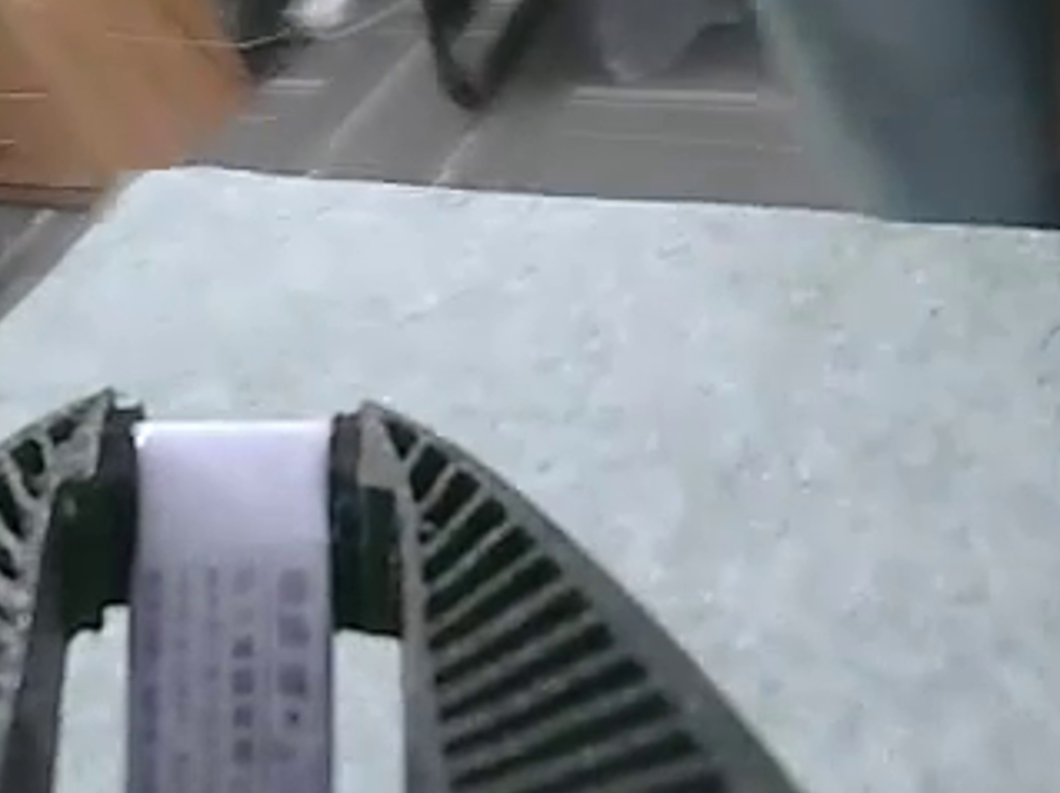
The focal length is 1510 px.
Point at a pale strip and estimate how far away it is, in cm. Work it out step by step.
Location: (228, 721)
Endpoints: (124, 721), (331, 721)
Apparent span = 331 - 124 = 207 px
Actual span ≈ 1.6 cm
Distance from the camera = focal length × actual span / apparent span = 1510 × 1.6 / 207 = 11.7 cm
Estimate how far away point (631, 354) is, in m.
0.55
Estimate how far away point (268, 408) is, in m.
0.62
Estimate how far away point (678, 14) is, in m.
1.87
